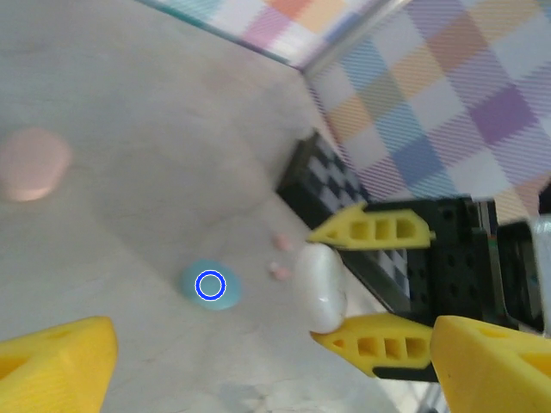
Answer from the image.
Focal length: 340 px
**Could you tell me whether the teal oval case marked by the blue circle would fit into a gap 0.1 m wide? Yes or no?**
Yes.

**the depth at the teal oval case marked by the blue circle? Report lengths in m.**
0.319 m.

